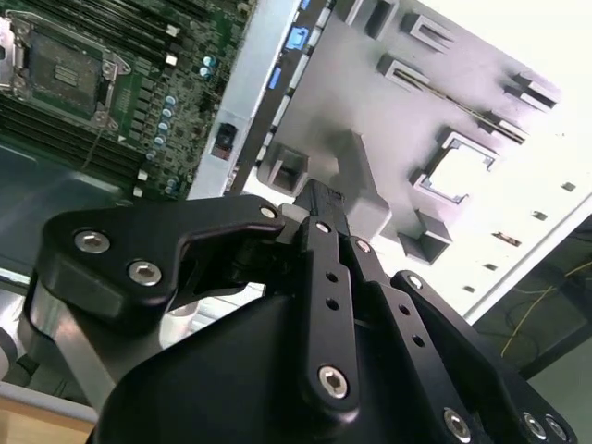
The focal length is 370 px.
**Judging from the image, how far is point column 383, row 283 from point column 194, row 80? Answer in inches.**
roughly 11.0 in

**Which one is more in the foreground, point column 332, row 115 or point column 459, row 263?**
point column 332, row 115

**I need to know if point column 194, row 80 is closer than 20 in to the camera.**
yes

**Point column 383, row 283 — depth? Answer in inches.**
roughly 4.3 in

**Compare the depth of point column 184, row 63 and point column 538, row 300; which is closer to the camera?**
point column 184, row 63

